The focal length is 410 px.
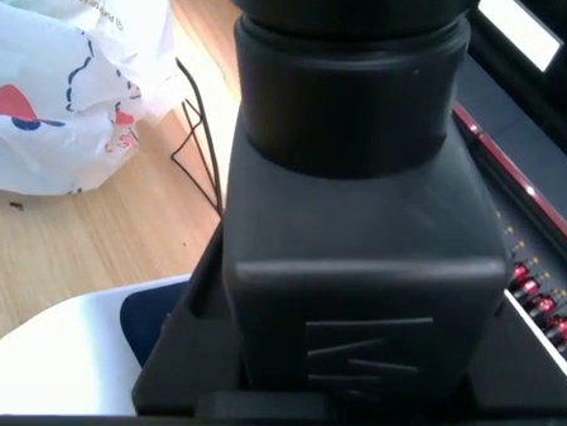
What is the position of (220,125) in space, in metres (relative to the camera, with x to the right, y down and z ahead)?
(-0.083, -0.115, 0.549)

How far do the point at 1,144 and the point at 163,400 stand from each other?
16.3cm

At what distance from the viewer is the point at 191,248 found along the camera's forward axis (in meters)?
0.415

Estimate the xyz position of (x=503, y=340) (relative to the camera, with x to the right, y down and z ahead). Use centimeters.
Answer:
(4.1, 2.4, 7.5)

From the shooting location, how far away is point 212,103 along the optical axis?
1.828 ft

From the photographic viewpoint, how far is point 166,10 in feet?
1.126

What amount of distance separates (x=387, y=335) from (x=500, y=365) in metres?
0.028

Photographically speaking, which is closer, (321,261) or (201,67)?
(321,261)

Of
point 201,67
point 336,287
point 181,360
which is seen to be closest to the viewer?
point 336,287

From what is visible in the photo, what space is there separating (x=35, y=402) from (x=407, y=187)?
0.111 metres

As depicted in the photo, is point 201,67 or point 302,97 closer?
point 302,97

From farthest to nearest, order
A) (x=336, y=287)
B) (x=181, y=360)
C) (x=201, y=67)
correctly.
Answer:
(x=201, y=67), (x=181, y=360), (x=336, y=287)

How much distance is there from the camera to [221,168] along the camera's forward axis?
0.538 meters

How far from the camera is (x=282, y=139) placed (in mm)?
61

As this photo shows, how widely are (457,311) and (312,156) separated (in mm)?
30

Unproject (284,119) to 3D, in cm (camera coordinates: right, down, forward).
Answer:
(0.0, -1.3, 5.9)

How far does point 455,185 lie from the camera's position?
0.061 meters

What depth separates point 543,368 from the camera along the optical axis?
0.071 meters

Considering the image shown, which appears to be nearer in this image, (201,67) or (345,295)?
(345,295)

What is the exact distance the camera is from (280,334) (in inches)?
2.32

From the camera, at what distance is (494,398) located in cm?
6.7
